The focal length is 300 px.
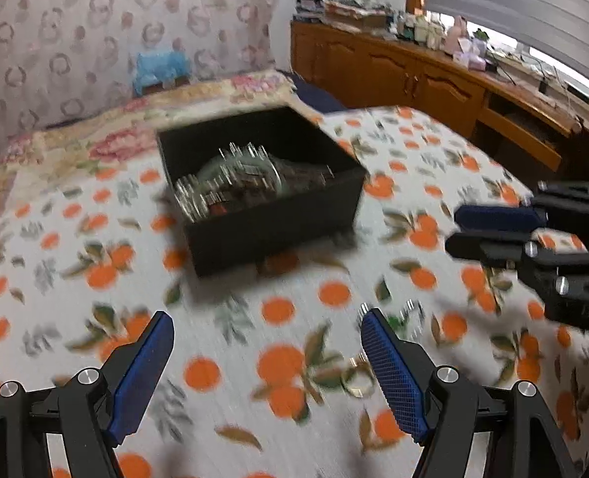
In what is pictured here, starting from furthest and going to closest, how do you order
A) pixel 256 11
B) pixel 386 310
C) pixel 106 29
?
pixel 256 11
pixel 106 29
pixel 386 310

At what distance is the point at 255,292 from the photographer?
0.645 ft

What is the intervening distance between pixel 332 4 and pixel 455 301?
188.6cm

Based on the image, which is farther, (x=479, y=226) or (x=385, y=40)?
(x=385, y=40)

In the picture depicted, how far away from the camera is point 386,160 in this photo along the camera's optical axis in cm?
32.2

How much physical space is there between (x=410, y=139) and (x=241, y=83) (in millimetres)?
1144

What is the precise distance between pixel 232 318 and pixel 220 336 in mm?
15

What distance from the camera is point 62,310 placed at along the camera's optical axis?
0.168 m

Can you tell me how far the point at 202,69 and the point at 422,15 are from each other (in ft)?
4.923

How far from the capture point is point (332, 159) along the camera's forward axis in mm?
234

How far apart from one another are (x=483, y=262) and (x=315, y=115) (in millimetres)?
1048

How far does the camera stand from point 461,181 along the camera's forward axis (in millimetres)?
308

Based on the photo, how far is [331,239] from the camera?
234mm

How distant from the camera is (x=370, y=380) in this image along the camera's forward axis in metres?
0.160

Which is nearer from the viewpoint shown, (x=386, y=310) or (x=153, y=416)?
(x=153, y=416)

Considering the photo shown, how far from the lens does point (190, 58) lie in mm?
1672

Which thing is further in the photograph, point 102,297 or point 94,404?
point 102,297

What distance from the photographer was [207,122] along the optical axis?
248 millimetres

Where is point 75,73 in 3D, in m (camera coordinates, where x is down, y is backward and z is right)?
(-1.035, -1.297, -1.327)

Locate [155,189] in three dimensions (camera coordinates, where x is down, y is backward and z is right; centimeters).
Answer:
(-4.7, -26.4, -13.1)

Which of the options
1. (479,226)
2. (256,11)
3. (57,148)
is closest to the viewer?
(479,226)

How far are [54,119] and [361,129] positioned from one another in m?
2.017

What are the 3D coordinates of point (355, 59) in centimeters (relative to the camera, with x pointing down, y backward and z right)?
(-104.4, -153.0, 37.6)
